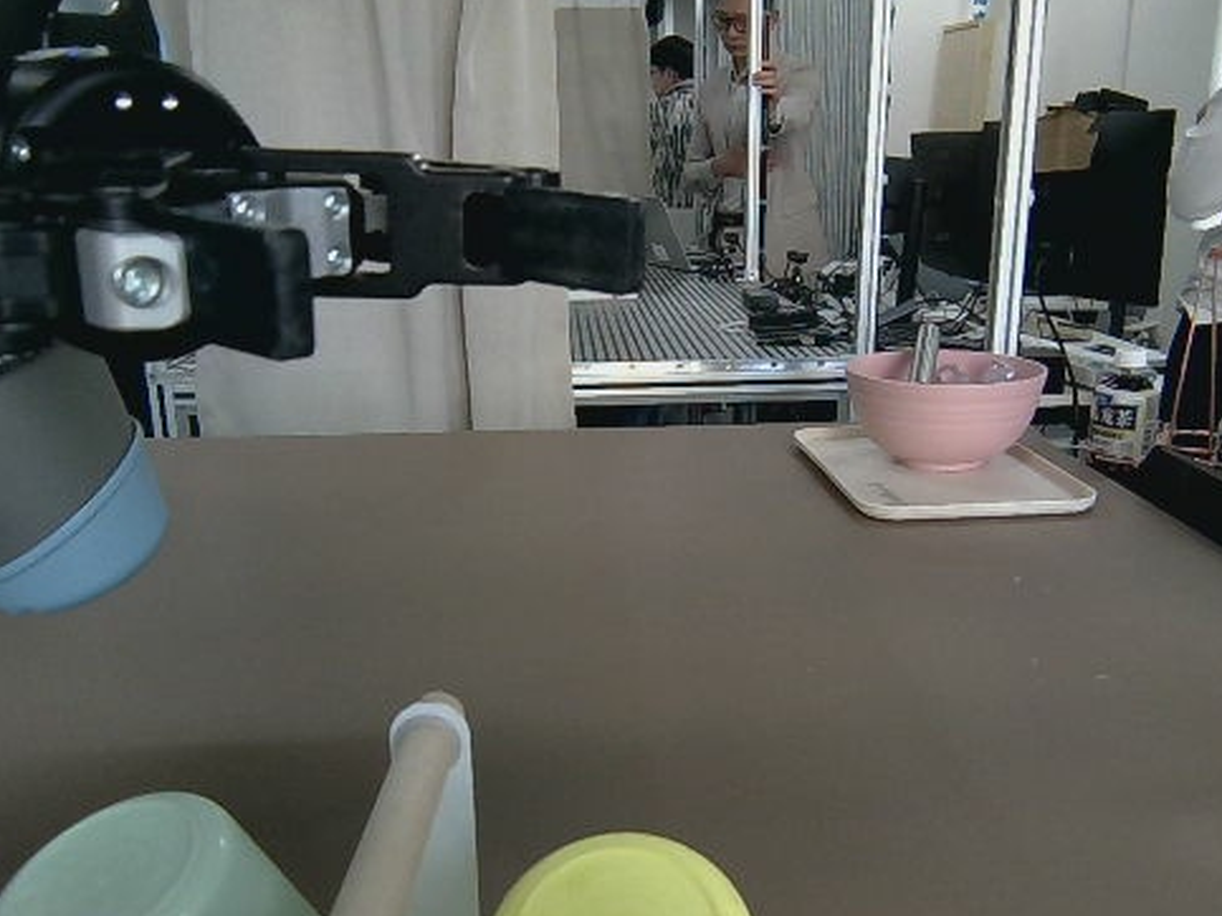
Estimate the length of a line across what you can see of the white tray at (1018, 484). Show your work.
Real span ≈ 26.0 cm
Edge pixels: (820, 466), (1094, 496)
Apparent span = √((1094 − 820)² + (496 − 466)²) = 276 px
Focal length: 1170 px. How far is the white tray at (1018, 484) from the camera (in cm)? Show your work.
Depth = focal length × real span / apparent span = 1170 × 26.0 / 276 = 110.2 cm
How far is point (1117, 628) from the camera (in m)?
0.79
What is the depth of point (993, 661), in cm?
74.0
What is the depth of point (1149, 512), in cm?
104.0
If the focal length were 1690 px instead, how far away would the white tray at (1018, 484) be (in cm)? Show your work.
Depth = focal length × real span / apparent span = 1690 × 26.0 / 276 = 159.2 cm
